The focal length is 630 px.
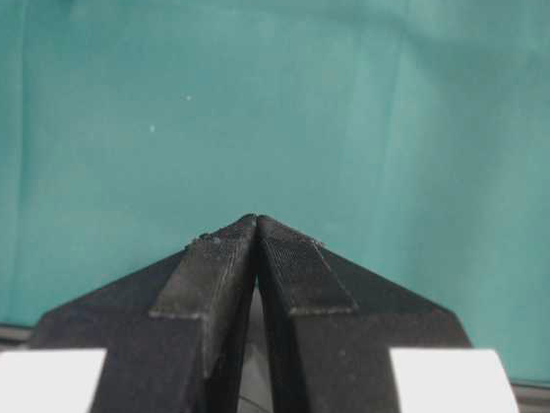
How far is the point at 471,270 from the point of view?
1.222ft

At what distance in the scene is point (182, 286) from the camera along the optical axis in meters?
0.062

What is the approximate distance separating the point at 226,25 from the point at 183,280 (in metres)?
0.308

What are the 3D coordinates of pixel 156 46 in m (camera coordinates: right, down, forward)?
(-0.066, -0.089, 0.345)

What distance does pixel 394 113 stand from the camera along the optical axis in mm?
364

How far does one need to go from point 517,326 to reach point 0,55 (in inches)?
13.13

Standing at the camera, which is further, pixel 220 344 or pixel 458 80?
pixel 458 80

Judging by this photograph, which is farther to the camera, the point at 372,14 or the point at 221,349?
the point at 372,14

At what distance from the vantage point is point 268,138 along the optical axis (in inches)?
13.91

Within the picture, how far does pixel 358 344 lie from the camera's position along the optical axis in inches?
2.05

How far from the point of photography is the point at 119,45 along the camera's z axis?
0.342m

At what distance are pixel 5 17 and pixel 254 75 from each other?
13.9cm

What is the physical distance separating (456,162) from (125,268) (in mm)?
198

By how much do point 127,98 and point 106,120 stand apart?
1.7cm

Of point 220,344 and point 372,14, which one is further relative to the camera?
point 372,14

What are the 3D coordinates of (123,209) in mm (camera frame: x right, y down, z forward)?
(-83, 2, 340)

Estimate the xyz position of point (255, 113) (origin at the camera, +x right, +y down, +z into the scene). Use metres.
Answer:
(-0.011, -0.052, 0.352)

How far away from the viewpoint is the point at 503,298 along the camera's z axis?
1.237 ft

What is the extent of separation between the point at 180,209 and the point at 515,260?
199 mm

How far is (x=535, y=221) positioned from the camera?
377mm

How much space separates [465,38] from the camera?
37.2cm
